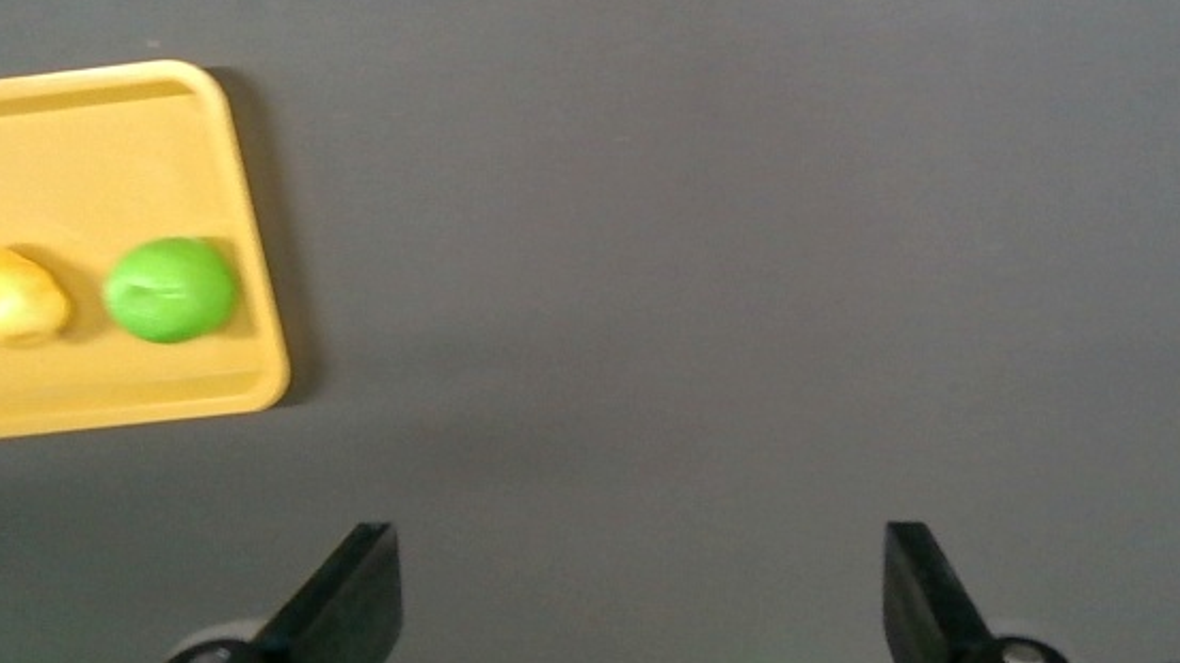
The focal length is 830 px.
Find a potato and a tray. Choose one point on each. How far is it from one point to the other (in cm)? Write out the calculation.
Potato: at (20, 299), depth ≈ 57.6 cm
Tray: at (118, 141), depth ≈ 59.9 cm
Difference across the image ≈ 12.6 cm
Depth difference = 59.9 - 57.6 = 2.3 cm
Total distance = √(difference across the image² + depth difference²) = √(12.6² + 2.3²) = 12.8 cm
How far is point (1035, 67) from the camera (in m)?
0.594
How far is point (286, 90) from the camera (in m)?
0.595
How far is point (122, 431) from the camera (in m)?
0.655
